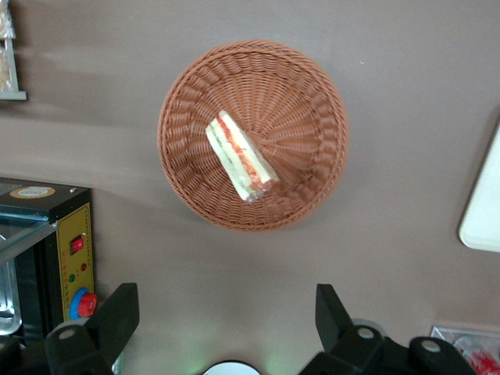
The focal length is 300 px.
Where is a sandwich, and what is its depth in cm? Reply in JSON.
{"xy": [241, 156], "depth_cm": 43.3}
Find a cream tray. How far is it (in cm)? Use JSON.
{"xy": [483, 212], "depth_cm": 53.5}
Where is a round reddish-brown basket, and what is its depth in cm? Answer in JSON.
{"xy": [313, 101], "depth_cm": 47.9}
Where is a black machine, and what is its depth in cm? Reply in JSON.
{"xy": [48, 241], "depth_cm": 44.1}
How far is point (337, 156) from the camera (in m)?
0.471
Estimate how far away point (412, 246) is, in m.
0.563
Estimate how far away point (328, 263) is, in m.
0.578
